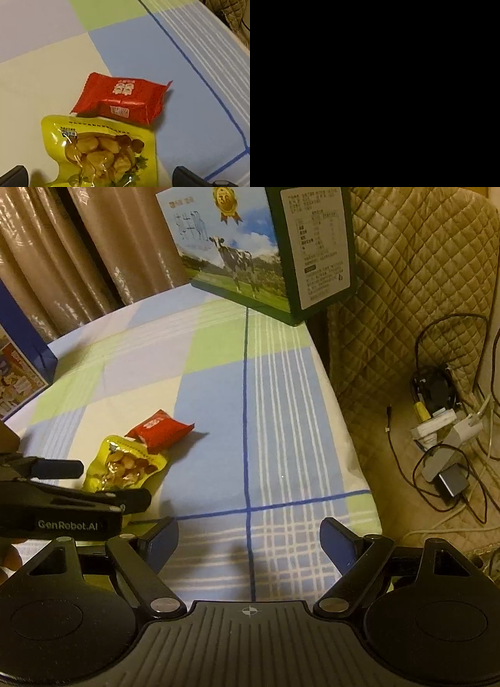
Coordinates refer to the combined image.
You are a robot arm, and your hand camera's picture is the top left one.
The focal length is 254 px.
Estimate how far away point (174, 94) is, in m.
0.207
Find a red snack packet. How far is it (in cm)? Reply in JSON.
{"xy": [124, 98], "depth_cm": 17.3}
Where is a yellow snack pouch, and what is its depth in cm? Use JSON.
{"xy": [104, 164], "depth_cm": 15.5}
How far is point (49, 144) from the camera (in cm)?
16.1
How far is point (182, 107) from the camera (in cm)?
20.1
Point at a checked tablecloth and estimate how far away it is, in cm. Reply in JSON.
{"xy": [5, 35], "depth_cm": 23.8}
